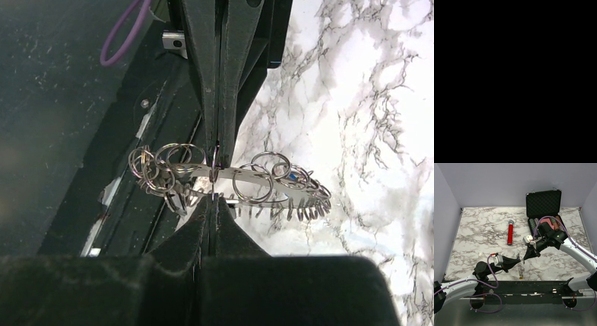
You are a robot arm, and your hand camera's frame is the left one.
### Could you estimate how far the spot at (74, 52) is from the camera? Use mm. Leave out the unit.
455

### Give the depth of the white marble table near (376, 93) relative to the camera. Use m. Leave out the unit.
0.387

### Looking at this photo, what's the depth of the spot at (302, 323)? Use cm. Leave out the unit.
2.9

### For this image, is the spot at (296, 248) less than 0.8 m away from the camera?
Yes.

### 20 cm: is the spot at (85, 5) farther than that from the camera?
Yes.

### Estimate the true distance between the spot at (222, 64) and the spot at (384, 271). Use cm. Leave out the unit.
31.2

